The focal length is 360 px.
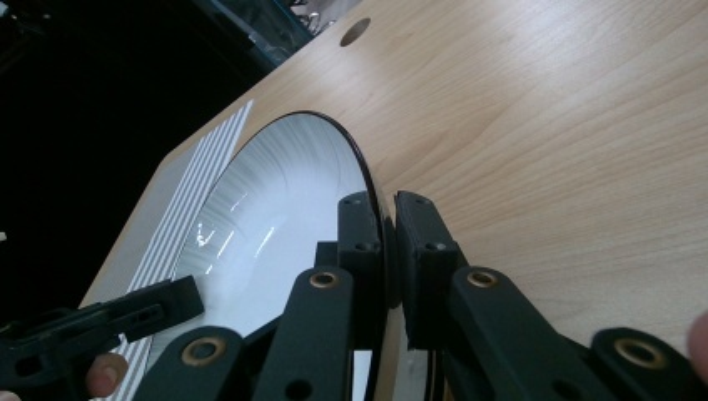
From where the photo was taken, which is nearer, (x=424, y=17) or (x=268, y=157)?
(x=268, y=157)

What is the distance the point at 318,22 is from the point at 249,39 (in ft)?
2.527

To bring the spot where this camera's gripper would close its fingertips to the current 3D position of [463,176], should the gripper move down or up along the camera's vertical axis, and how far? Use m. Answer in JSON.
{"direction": "up", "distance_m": 0.021}

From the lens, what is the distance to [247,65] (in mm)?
1459

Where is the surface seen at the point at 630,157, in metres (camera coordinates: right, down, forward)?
(0.122, -0.019, 0.159)

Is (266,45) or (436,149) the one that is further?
(266,45)

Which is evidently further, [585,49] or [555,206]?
[585,49]

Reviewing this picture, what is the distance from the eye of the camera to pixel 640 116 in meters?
0.166

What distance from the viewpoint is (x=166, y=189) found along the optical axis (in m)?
0.632

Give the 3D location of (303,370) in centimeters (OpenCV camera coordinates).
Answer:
(-0.7, 2.3, 4.9)

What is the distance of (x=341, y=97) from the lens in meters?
0.380

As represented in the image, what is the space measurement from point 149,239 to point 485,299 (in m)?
0.579

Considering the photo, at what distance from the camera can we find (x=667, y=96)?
0.163 meters

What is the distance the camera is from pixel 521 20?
0.849 ft

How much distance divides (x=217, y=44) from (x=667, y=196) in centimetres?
151.8

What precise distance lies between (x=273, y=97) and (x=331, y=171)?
15.76 inches

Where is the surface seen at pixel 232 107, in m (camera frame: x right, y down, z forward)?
(-0.213, -0.164, 0.643)

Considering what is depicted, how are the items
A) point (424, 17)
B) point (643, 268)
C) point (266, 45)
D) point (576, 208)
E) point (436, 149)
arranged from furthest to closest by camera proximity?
1. point (266, 45)
2. point (424, 17)
3. point (436, 149)
4. point (576, 208)
5. point (643, 268)

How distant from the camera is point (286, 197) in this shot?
0.188 meters

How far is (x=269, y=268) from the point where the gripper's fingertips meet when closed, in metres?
0.093

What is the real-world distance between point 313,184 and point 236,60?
1.444 m

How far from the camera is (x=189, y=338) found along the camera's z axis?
5.6 cm

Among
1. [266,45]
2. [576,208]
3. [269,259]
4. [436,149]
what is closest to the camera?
[576,208]

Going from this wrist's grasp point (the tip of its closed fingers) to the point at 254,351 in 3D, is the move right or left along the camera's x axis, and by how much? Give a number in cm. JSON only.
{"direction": "left", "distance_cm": 2.6}

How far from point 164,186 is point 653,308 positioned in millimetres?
694

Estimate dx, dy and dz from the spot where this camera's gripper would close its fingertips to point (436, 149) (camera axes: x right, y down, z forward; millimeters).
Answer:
(47, -40, 130)

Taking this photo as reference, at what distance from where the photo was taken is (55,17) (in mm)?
1139
